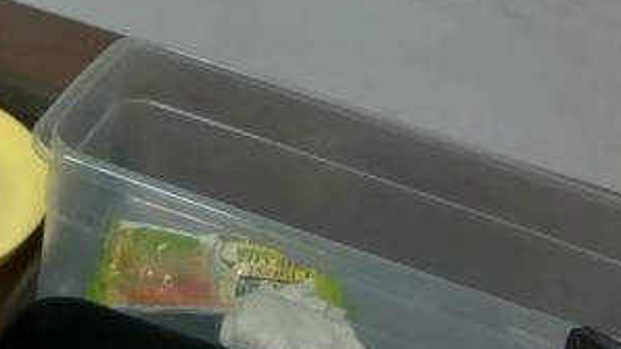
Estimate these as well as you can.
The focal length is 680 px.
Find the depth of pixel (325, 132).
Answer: Estimated at 36.5 cm.
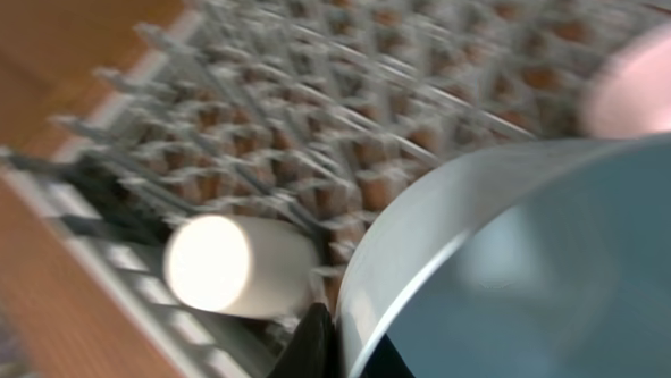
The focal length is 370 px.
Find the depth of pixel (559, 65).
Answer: Estimated at 31.1 cm.
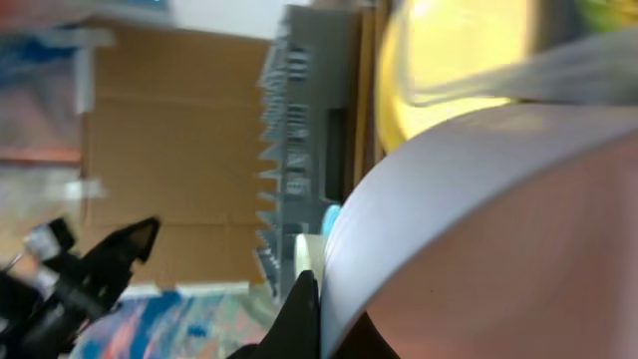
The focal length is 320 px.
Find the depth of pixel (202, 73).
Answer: Estimated at 98.8 cm.
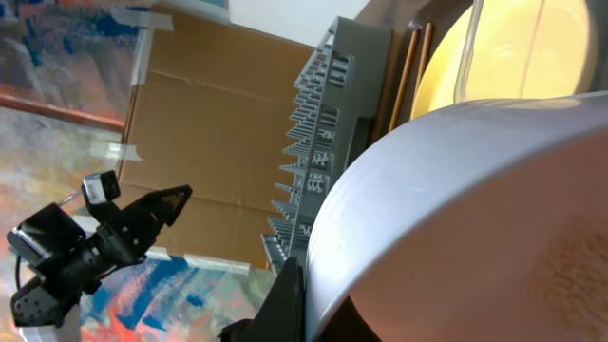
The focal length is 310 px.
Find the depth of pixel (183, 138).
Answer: Estimated at 101.4 cm.
